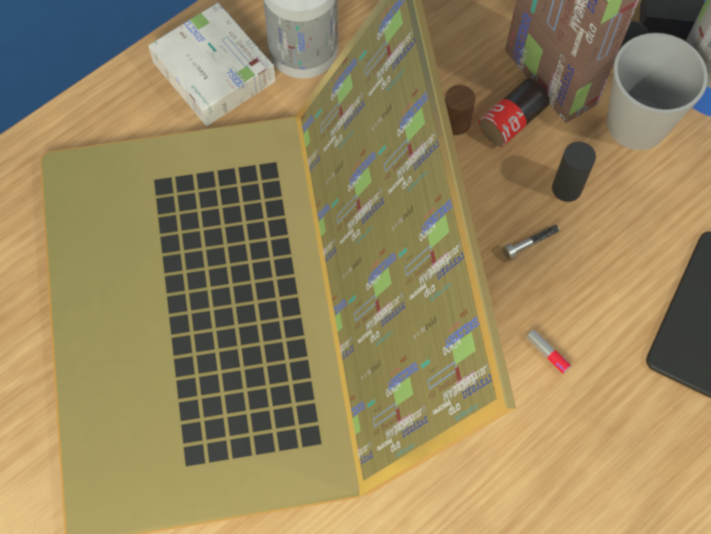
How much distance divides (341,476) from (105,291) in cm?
25.9

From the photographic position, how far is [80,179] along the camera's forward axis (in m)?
1.002

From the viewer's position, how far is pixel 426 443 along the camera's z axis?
0.805 meters

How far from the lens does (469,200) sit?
3.312 feet

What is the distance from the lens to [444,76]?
3.480 ft

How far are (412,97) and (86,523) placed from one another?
419 millimetres

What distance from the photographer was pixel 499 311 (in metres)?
0.967

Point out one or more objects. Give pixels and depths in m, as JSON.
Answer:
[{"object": "bolt", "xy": [528, 242], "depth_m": 0.981}, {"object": "cylinder", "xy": [460, 107], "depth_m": 0.997}]

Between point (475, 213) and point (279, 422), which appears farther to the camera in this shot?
point (475, 213)

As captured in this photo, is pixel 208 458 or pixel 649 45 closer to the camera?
pixel 208 458

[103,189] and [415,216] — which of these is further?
[103,189]

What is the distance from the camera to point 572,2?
91.7cm

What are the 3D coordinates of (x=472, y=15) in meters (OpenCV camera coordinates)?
(0.114, -0.245, 1.089)

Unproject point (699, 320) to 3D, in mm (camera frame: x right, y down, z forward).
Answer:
(295, 45, 957)

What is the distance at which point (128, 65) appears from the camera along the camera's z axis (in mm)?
1063

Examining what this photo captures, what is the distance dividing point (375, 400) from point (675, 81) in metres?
0.407

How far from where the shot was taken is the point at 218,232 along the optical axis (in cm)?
98.1

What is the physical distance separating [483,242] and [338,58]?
20.5 centimetres
